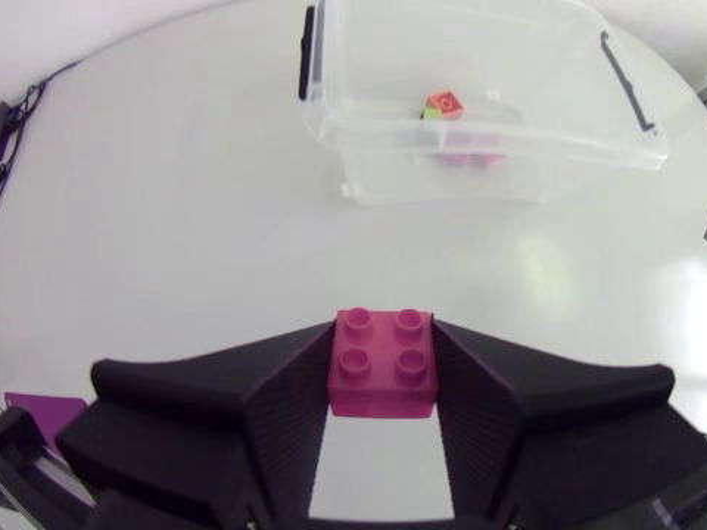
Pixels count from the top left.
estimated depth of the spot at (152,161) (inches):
13.4
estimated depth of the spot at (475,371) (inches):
2.4
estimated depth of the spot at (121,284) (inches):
12.4
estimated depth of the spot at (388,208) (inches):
13.2
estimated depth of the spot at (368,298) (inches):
12.5
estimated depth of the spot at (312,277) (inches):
12.6
